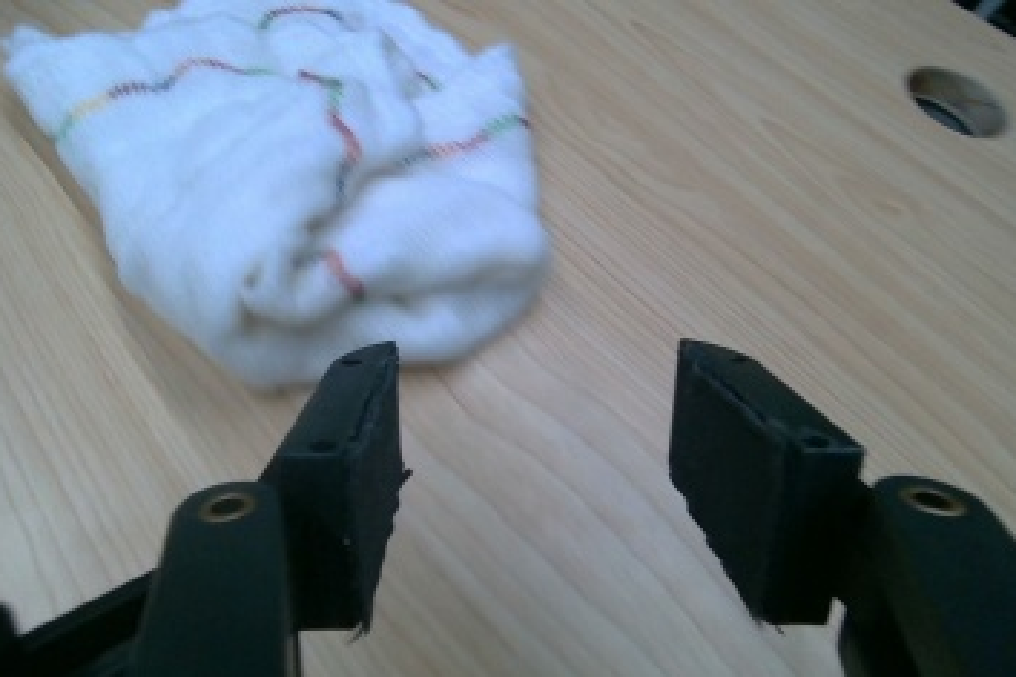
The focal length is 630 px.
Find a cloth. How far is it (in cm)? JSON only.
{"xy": [294, 173], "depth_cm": 16.2}
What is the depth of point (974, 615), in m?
0.051
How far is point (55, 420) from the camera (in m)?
0.158
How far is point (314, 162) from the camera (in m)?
0.164
